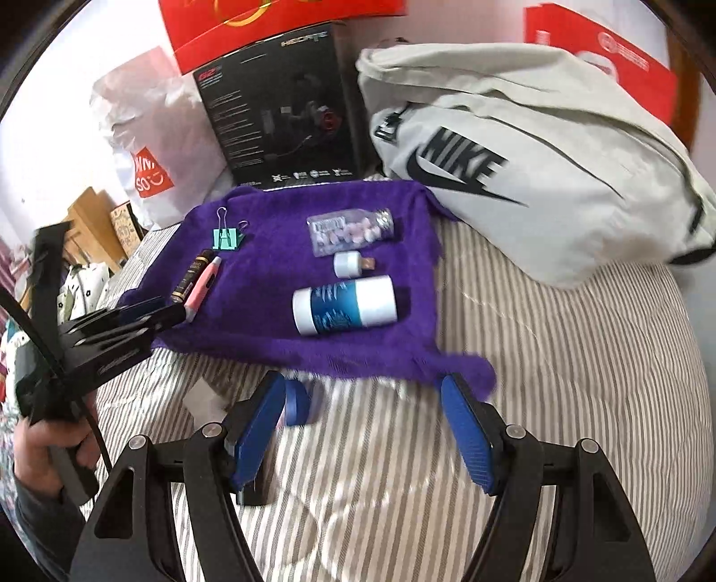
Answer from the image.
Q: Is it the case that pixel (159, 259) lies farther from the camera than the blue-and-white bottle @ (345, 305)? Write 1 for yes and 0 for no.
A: 1
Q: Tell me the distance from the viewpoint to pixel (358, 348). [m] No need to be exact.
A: The depth is 0.17 m.
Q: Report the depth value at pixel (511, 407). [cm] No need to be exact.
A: Maybe 17 cm.
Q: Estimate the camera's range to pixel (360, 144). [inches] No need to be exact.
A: 13 in or so.
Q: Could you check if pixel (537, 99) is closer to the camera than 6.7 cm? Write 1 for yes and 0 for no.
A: 0
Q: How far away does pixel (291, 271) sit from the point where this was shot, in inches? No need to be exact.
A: Roughly 10 in from the viewpoint.
